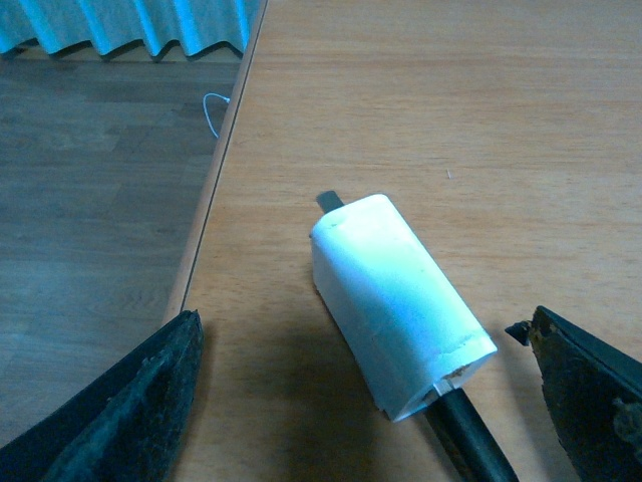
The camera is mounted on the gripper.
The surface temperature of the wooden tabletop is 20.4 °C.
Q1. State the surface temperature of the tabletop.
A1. The tabletop's surface temperature is 20.4 °C.

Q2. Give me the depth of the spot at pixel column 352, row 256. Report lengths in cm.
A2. 9.9 centimetres

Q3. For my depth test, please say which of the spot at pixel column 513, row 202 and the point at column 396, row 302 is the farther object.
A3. the spot at pixel column 513, row 202

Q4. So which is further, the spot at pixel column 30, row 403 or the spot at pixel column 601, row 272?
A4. the spot at pixel column 30, row 403

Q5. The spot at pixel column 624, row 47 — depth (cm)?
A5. 24.0 centimetres

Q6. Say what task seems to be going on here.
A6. The gripper seems to be lining up to grasp the white block-shaped object on the table.

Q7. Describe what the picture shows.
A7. The picture shows two dark gripper fingers around a white block with black parts sticking out of its ends on a wooden tabletop, with a grey floor and wavy blue fabric in the background.

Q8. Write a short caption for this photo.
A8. A white block-shaped object with a black rod-like piece at each end lies on a wooden table between two dark gripper fingers.

